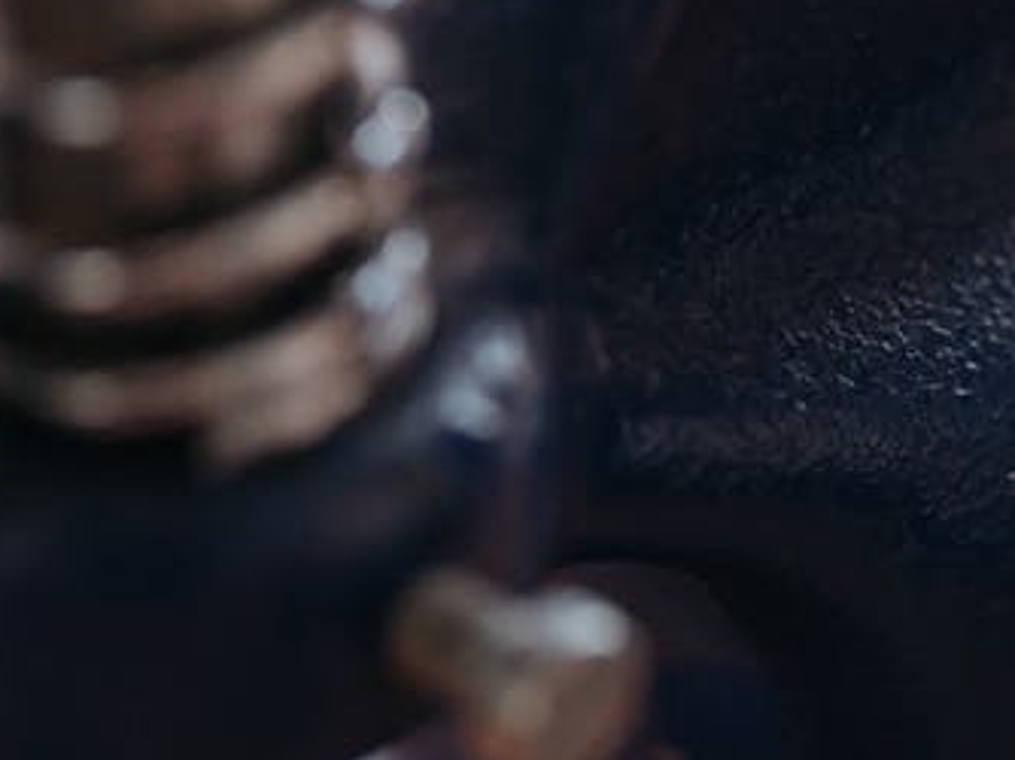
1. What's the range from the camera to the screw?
25.6 centimetres
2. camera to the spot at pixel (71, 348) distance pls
25.5 centimetres
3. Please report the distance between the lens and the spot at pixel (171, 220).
25.2 centimetres
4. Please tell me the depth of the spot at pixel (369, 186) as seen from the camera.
25.9 centimetres
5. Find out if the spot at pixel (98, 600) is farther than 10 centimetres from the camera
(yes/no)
yes
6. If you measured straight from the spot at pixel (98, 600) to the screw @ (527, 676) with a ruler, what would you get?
1.9 centimetres
